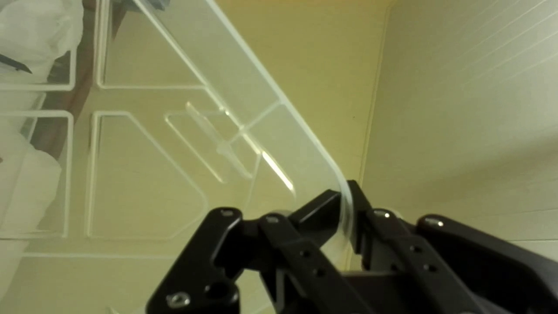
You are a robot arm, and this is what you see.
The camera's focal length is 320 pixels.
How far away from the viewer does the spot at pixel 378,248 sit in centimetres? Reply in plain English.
The spot at pixel 378,248 lies at roughly 11.6cm from the camera.
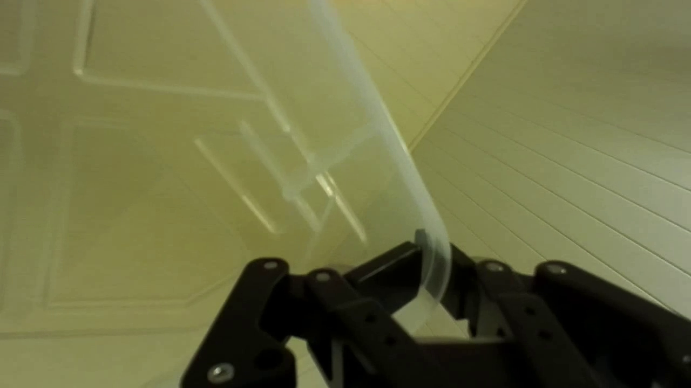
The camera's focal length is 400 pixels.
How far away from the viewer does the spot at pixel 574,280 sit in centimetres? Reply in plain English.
The spot at pixel 574,280 lies at roughly 11.5cm from the camera.
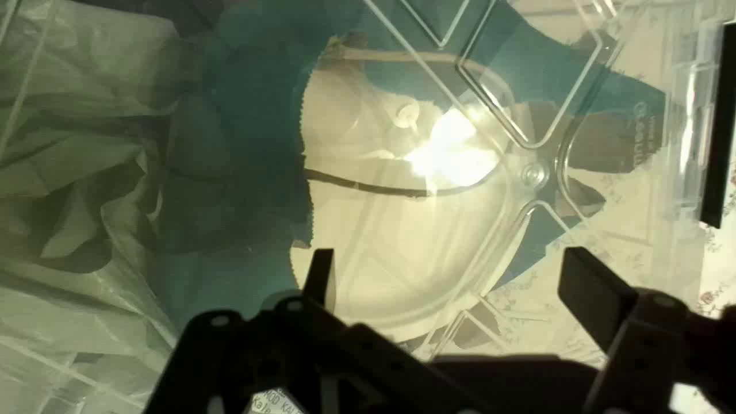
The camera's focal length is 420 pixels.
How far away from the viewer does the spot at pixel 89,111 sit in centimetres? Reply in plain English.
The spot at pixel 89,111 lies at roughly 20.5cm from the camera.
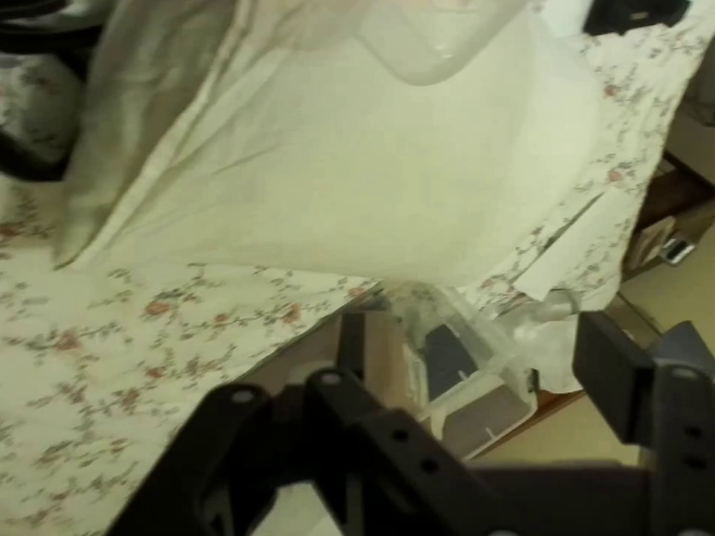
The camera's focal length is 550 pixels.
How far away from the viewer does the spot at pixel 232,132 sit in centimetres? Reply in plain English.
The spot at pixel 232,132 lies at roughly 44.6cm from the camera.
